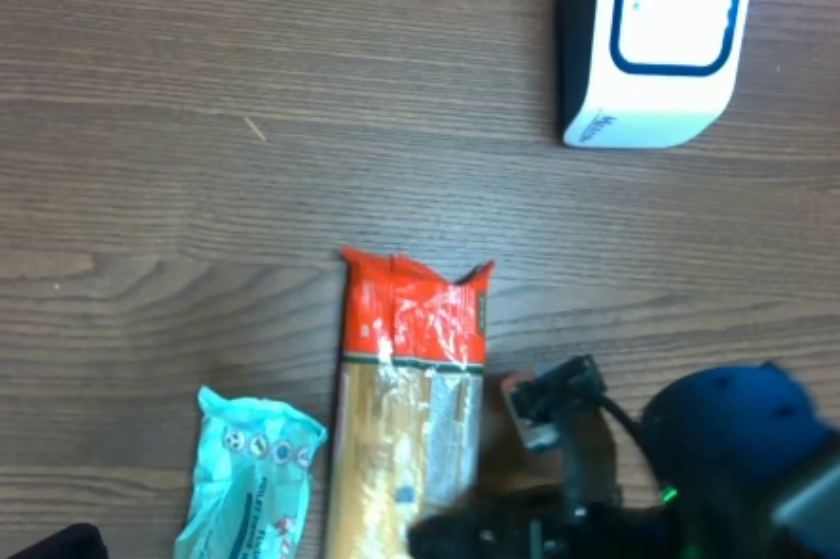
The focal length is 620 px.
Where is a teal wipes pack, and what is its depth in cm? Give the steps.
Position in the image: (260, 436)
Opposite edges: (191, 500), (305, 523)
Apparent size = sqrt((305 - 191)^2 + (523 - 500)^2) = 116 px
Real size ≈ 6.6 cm
Depth = focal length * real size / apparent size = 620 * 6.6 / 116 = 35.3 cm
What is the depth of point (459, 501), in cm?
35.8
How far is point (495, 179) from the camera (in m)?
0.39
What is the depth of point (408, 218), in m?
0.39
